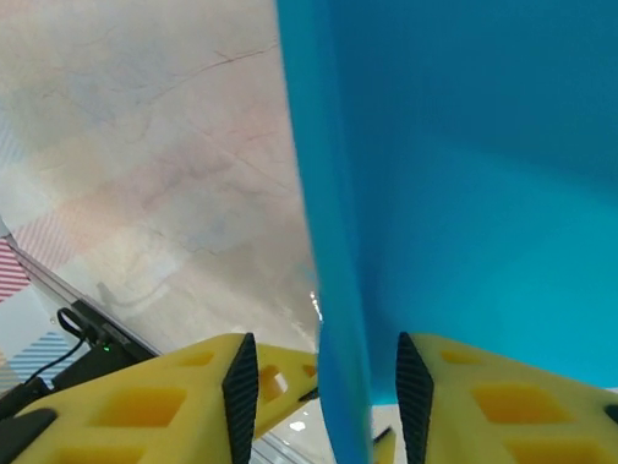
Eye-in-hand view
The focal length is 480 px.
TCP approach offset of the teal-blue paper sheet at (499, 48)	3.1 cm
the teal-blue paper sheet left/right of gripper	right
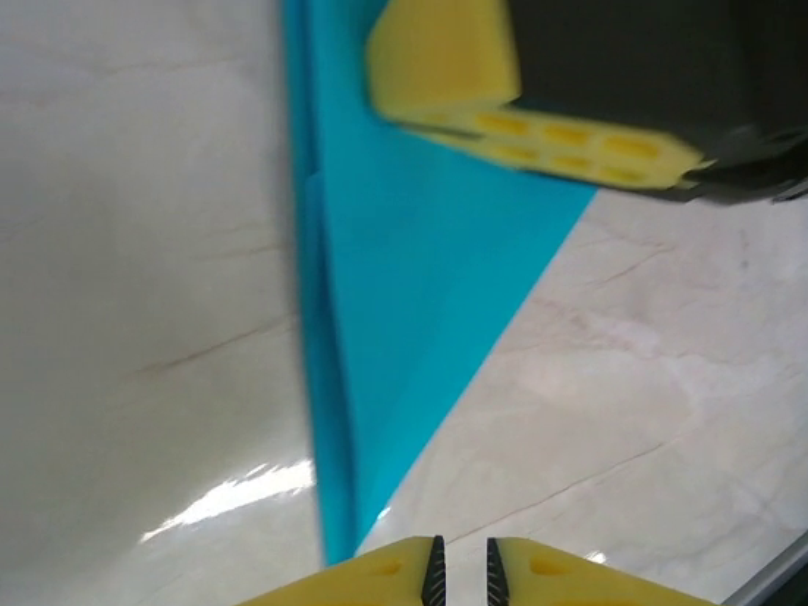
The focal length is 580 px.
TCP approach offset of the teal paper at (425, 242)	6.0 cm
